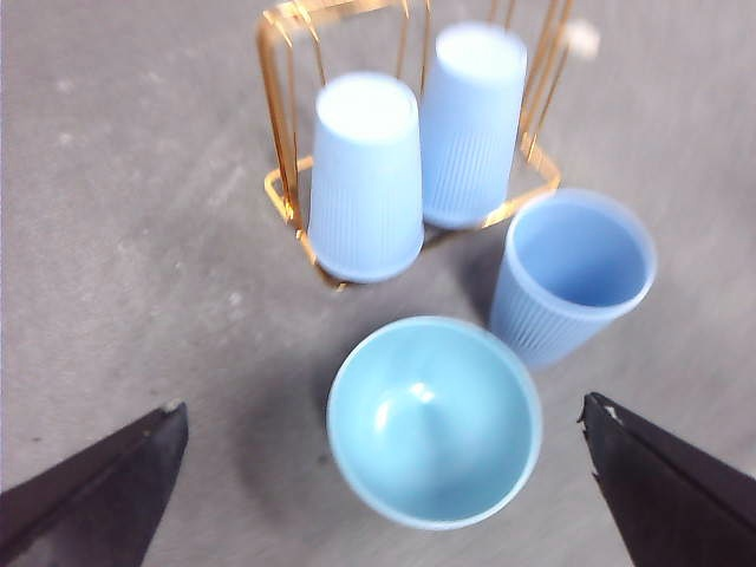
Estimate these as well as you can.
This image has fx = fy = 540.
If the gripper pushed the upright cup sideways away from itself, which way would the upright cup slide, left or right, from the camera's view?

right

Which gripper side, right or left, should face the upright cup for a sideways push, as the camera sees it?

right

